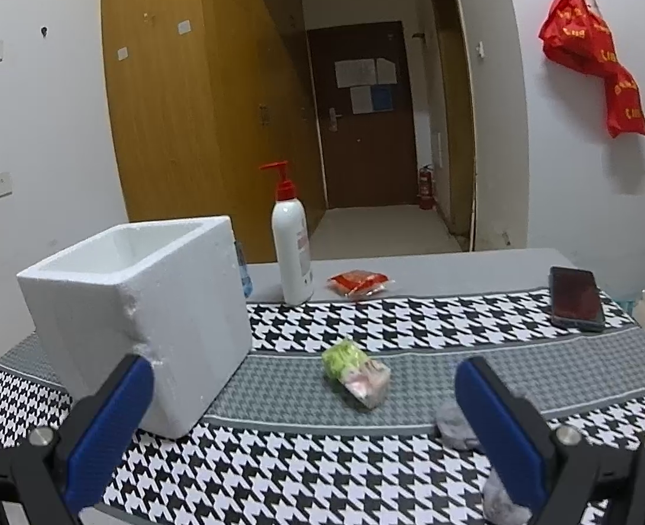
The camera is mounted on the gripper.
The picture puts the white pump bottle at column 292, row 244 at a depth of forty-eight centimetres.
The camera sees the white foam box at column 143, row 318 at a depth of twenty-five centimetres.
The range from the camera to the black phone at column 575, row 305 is thirty-nine centimetres.
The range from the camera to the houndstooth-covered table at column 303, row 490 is twenty-three centimetres.
